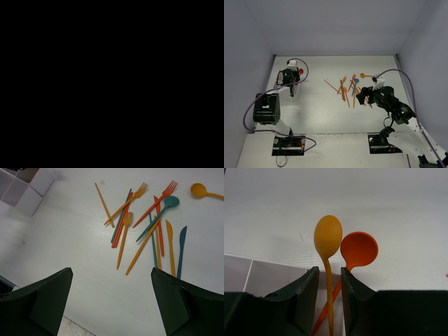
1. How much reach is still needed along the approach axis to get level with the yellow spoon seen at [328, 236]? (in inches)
0.5
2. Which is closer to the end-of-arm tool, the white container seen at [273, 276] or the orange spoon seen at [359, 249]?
orange spoon
